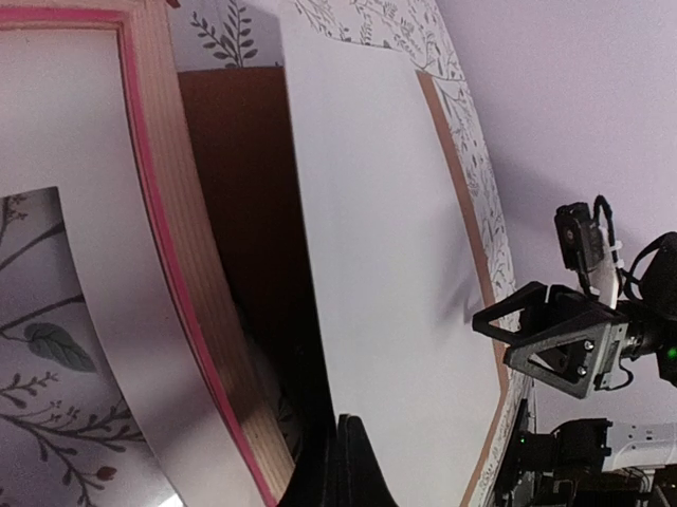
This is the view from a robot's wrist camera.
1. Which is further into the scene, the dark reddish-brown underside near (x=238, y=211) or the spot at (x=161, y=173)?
That would be the dark reddish-brown underside near (x=238, y=211).
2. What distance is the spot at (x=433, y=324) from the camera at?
Roughly 24.6 cm.
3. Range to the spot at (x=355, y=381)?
Roughly 16.9 cm from the viewpoint.
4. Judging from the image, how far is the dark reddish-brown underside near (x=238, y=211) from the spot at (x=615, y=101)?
I get 57.0 cm.
